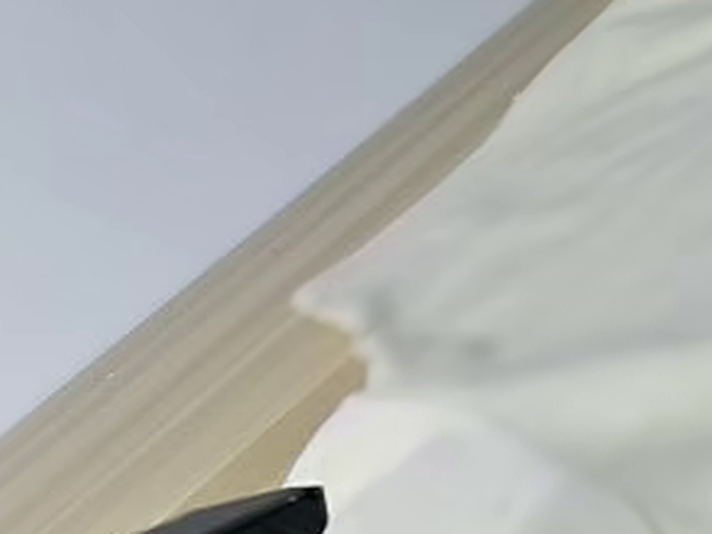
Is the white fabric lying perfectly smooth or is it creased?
The white fabric is creased, with soft folds in it.

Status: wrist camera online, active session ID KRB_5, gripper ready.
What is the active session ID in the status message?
The active session ID is KRB_5.

What depth would a depth sensor at the camera report for point x=208, y=76 in centimetres?
58.5

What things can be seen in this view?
White fabric, a beige ridged surface, a pale plain area, a black tip

How far is the plain pale wall located at x=106, y=35 from point x=191, y=247 in centimetres?
13.9

Say the depth of the plain pale wall located at x=106, y=35. Give it in centimetres.
56.2

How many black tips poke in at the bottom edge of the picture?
There is one black tip at the bottom edge.

